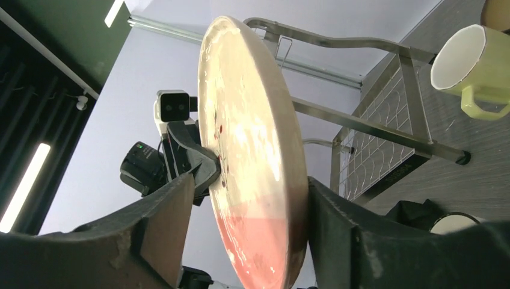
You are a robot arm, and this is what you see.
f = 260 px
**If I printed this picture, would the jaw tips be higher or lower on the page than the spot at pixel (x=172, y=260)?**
Higher

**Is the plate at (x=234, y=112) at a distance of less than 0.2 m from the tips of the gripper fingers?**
Yep

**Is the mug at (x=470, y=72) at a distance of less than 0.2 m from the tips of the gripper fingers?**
Nope

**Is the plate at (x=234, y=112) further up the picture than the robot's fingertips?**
Yep

